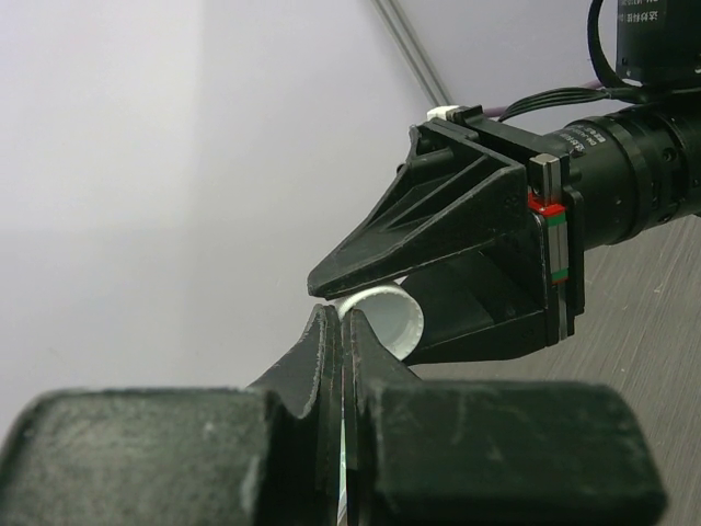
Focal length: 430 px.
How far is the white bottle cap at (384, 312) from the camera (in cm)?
15.1
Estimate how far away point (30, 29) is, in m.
0.543
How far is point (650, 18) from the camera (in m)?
0.163
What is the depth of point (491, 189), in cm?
14.1
